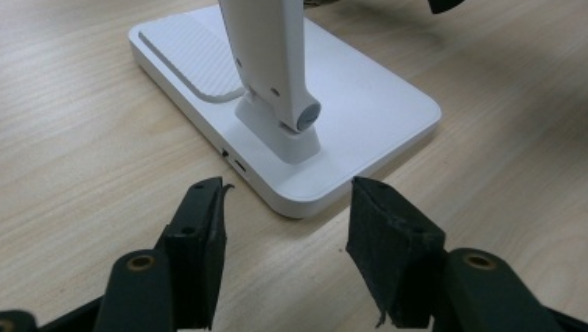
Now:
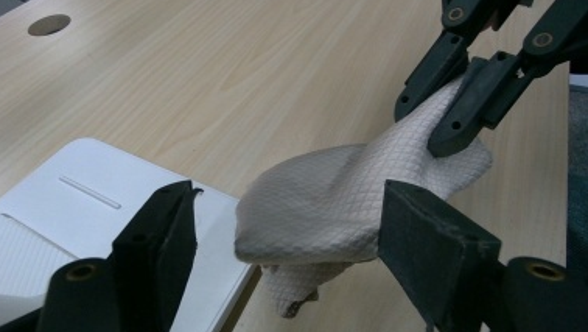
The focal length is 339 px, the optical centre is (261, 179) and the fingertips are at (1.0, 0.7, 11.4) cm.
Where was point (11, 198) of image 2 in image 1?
[206, 12]
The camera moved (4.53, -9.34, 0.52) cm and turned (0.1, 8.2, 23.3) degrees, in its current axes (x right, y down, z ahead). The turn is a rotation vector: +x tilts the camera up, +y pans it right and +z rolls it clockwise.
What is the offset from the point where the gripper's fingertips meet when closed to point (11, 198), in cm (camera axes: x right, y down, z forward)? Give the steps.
Match in image 1: (206, 12)
Lens distortion: small
With the camera's turn undone = (206, 12) rotated by (-0.1, -8.2, -23.3) degrees = (90, 52)
Shift in y = 52 - 198 = -146 px
Pixels from centre = 52 - 179 = -127 px
Depth = (focal length * move down - pixels from centre * move ahead) / shift = (339 * (-9.34) - (-127) * 0.52) / (-146) = (-3166.26 - (-66.04)) / (-146) = -3100.22 / (-146) = 21.2 cm
Right of the camera ≈ -15.8 cm
Down from the camera ≈ 1.2 cm
Offset = (right, down, depth) - fingertips = (-15.8, 1.2, 21.2) - (1.0, 0.7, 11.4) = (-16.8, 0.5, 9.8) cm
Is that point where the fingertips would close? no
